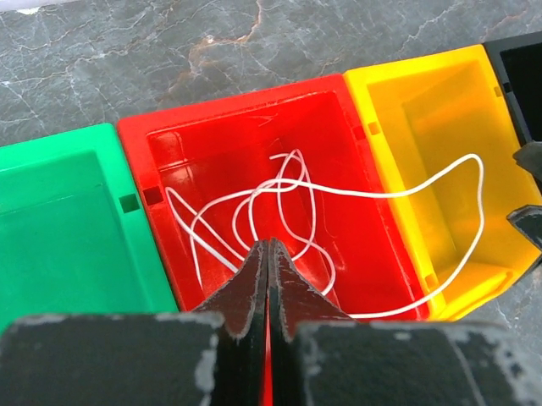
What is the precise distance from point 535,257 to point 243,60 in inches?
9.90

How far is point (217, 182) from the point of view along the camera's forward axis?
24.0 centimetres

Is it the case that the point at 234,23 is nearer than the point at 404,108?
Yes

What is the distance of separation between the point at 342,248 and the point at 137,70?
0.176 metres

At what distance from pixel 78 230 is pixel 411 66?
21.8cm

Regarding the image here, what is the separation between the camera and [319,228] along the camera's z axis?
25.1 cm

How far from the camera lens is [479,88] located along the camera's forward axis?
0.805ft

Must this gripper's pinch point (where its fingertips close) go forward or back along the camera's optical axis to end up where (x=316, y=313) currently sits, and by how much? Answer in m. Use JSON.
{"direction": "back", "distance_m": 0.070}

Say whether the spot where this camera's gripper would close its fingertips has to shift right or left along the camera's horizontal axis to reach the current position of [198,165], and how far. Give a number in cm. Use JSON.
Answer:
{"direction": "left", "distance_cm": 4.6}

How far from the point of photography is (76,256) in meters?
0.207

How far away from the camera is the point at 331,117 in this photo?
202mm

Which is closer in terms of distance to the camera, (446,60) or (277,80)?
(446,60)

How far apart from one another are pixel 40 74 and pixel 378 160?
0.668ft

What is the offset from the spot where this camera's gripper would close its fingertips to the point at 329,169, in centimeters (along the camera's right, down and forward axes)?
(3.7, -4.0, 7.2)

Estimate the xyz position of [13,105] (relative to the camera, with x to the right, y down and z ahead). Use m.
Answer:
(-0.148, -0.056, 0.209)

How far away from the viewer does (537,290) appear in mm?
343

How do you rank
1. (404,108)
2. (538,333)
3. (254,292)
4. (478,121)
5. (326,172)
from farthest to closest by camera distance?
(538,333) > (404,108) > (478,121) > (326,172) > (254,292)

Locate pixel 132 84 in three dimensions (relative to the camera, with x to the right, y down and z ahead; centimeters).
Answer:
(-8.9, -7.7, 23.4)

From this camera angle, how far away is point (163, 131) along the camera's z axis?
0.158m

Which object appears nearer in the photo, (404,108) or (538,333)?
(404,108)

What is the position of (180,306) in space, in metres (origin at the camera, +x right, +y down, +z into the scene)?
(-0.037, 0.043, 0.151)

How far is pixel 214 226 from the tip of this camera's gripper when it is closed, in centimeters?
9.3

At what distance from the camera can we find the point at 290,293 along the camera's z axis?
0.092 meters

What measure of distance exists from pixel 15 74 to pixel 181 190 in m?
0.116

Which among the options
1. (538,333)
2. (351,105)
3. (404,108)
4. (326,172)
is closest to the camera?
(351,105)

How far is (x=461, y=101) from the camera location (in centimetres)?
26.1

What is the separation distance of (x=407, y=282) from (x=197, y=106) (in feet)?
0.460
